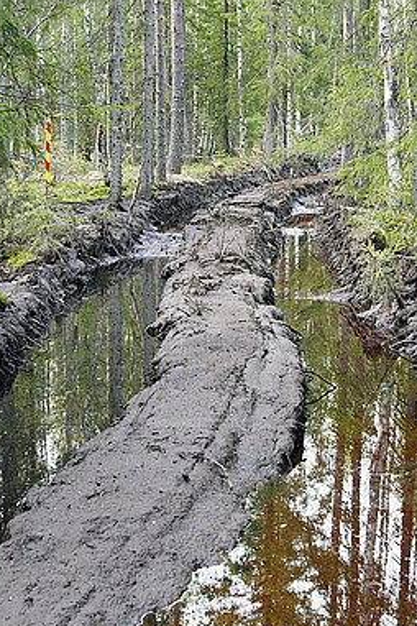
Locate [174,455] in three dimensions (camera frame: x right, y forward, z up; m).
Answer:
(-0.27, 5.81, -1.13)

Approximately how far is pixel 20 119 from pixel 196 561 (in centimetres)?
431

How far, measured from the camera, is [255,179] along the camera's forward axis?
99.5 feet

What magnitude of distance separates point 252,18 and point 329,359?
22.1 m

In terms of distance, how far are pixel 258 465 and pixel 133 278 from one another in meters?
9.26

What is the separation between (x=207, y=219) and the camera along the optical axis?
17326 millimetres

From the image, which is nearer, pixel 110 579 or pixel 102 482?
pixel 110 579

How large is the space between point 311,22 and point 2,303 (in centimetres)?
2155

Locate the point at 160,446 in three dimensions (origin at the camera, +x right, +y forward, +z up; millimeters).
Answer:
(-393, 5948, -1079)

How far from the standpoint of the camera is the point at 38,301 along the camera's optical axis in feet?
37.0

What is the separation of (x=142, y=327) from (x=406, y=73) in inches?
246

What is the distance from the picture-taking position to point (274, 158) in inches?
1181

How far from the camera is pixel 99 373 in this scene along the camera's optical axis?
9152mm

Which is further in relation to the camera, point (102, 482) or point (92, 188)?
point (92, 188)

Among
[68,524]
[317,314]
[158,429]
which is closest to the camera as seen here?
[68,524]

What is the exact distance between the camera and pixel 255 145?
4942 cm

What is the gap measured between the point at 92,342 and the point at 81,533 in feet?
18.8

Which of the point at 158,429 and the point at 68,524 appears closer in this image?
the point at 68,524

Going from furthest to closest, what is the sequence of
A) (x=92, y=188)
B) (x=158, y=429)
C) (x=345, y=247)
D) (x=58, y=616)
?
(x=92, y=188)
(x=345, y=247)
(x=158, y=429)
(x=58, y=616)

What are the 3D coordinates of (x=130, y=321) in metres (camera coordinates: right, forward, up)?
(-1.24, 11.55, -0.12)

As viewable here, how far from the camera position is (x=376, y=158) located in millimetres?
8750

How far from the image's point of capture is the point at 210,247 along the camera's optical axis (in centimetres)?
1356

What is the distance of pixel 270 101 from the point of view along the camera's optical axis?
89.3 feet
